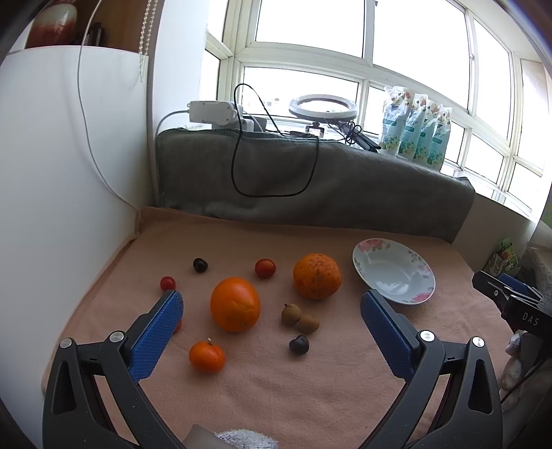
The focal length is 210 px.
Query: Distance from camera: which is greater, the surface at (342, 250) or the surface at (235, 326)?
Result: The surface at (342, 250).
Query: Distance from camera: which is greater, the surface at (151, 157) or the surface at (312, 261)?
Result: The surface at (151, 157).
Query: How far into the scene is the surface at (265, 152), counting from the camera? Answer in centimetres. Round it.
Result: 38 centimetres.
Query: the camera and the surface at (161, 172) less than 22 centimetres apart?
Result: No.
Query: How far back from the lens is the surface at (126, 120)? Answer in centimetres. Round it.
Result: 29 centimetres.
